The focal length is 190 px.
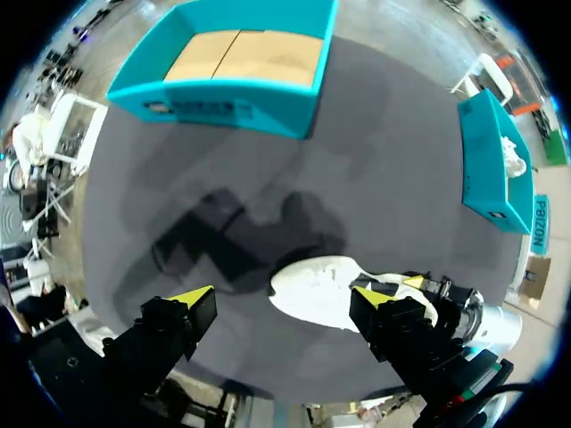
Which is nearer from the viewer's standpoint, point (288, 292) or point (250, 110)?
point (250, 110)

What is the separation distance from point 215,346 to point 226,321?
87 millimetres

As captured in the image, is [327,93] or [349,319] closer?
[349,319]

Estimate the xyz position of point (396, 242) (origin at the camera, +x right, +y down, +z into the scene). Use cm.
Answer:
(21.3, 4.6, 31.0)

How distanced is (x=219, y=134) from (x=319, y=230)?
9.70 inches

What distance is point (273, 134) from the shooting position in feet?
0.989

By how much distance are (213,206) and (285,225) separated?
0.128m

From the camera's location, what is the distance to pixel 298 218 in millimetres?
309

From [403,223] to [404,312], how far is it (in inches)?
11.92

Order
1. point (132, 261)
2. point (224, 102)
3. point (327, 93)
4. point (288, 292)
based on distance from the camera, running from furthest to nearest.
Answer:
point (132, 261) > point (327, 93) > point (288, 292) > point (224, 102)

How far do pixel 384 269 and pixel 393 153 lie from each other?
0.221 meters

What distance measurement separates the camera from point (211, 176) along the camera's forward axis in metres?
0.307

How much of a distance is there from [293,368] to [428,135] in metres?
0.605

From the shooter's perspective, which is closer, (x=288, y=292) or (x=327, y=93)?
(x=288, y=292)

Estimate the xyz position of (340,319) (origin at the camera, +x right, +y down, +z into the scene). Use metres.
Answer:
(0.079, 0.141, 0.228)

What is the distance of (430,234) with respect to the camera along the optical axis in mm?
308

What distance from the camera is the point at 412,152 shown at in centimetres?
29.9

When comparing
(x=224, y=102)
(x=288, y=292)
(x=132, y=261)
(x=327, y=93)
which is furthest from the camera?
(x=132, y=261)

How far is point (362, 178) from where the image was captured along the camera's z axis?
30.4cm

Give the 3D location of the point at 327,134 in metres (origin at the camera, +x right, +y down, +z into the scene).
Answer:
(0.077, -0.147, 0.301)

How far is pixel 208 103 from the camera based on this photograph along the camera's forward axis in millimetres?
217

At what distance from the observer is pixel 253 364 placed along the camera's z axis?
328 millimetres

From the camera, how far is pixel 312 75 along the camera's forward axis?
0.946ft
